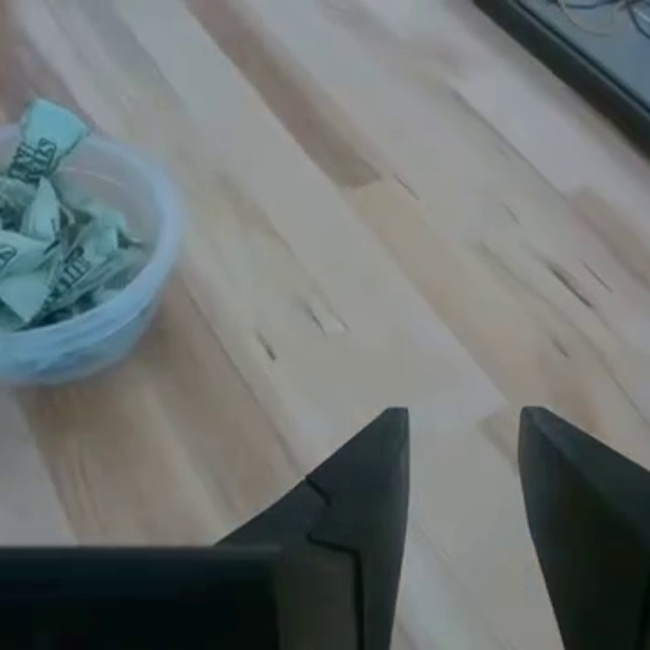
What is the projected distance from the fingertips to the translucent whitish cup at (65, 351) along the approach direction in m?
Answer: 0.081 m
Where does the translucent whitish cup at (65, 351) sit laterally compared with the fingertips in m?
Answer: 0.124 m to the left
